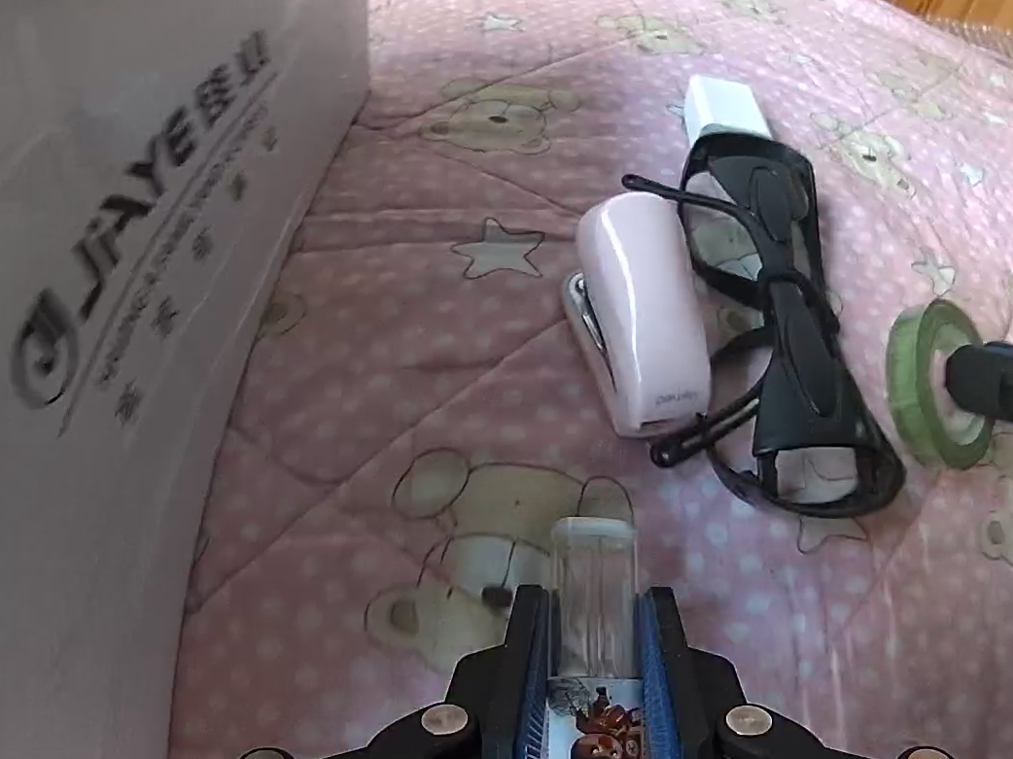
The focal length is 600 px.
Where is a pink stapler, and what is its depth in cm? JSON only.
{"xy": [632, 307], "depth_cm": 13.2}
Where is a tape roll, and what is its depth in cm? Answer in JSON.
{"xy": [939, 434], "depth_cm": 14.0}
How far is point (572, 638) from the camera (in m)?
0.119
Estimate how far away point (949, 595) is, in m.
0.150
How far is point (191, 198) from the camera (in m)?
0.099
